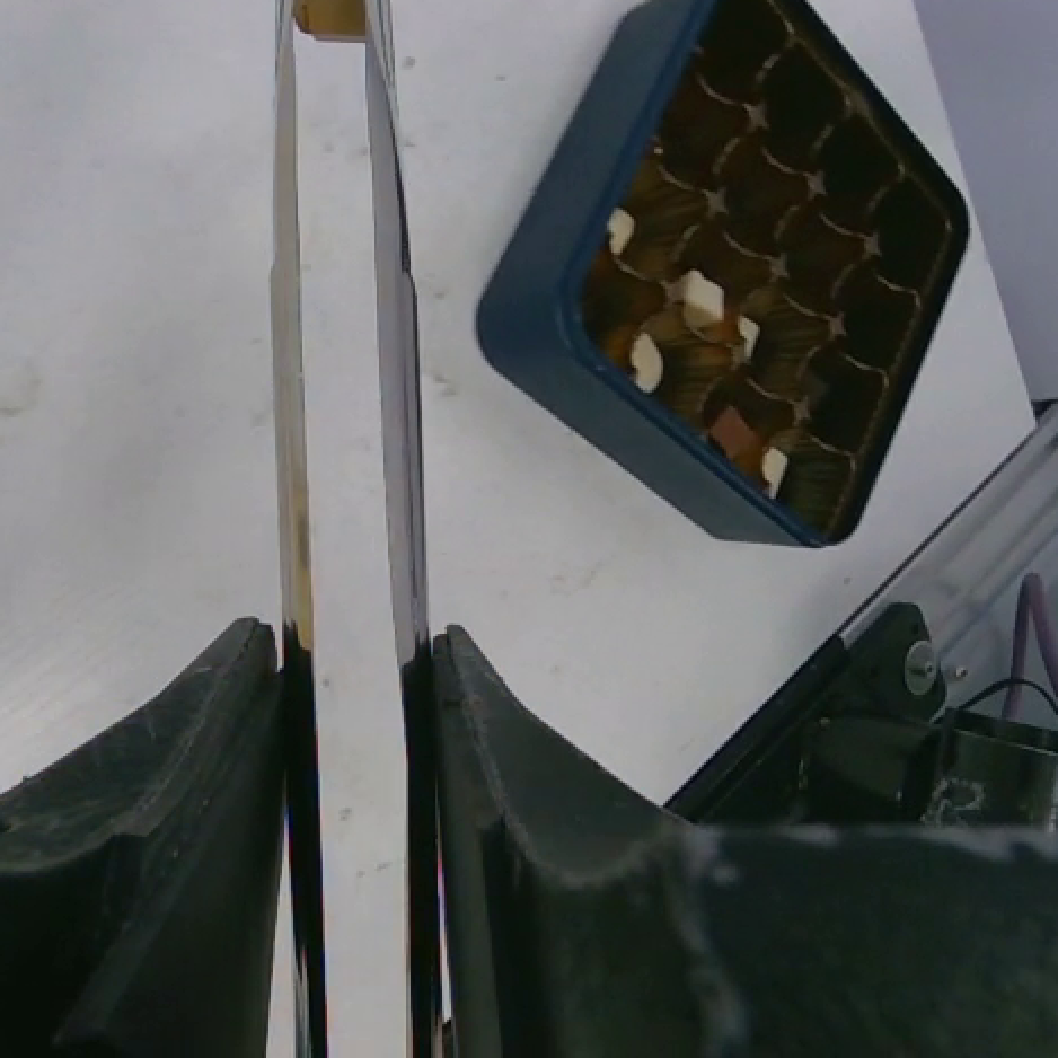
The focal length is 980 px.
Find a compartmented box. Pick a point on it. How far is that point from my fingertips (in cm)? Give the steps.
Where the fingertips would meet: at (353, 640), depth ~ 14.9 cm
Compartmented box: at (713, 301), depth ~ 40.2 cm
Ahead = object depth - fingertip depth = 40.2 - 14.9 = 25.3 cm
Right of the fingertips ~ 14.0 cm
Down from the fingertips ~ -11.1 cm
Total distance = sqrt(ahead**2 + right**2 + down**2) = sqrt(25.3**2 + 14.0**2 + (-11.1)**2) = 31.0 cm
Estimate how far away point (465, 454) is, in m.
0.392
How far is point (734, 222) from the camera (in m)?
0.420
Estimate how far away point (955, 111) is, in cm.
54.8
